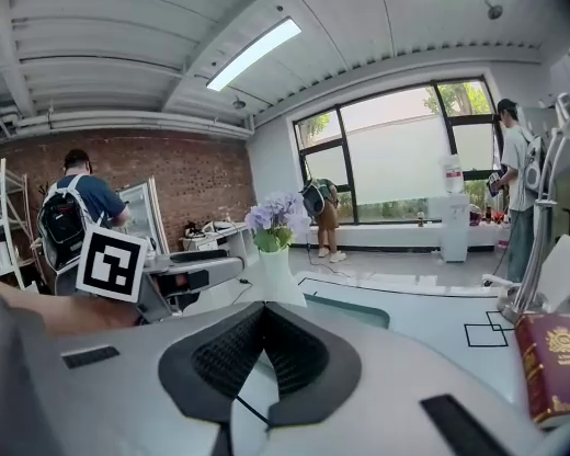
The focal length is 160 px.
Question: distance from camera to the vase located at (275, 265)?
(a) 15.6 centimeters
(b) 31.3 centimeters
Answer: (b)

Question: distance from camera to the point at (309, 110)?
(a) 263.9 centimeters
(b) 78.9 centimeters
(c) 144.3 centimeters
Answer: (a)

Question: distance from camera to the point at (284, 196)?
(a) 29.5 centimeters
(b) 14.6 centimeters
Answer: (a)

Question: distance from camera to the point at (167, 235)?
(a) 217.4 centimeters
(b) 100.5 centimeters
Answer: (a)

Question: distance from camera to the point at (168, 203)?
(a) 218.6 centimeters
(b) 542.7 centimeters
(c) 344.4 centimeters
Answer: (a)

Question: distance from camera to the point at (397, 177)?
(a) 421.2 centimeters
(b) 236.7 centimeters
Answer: (b)

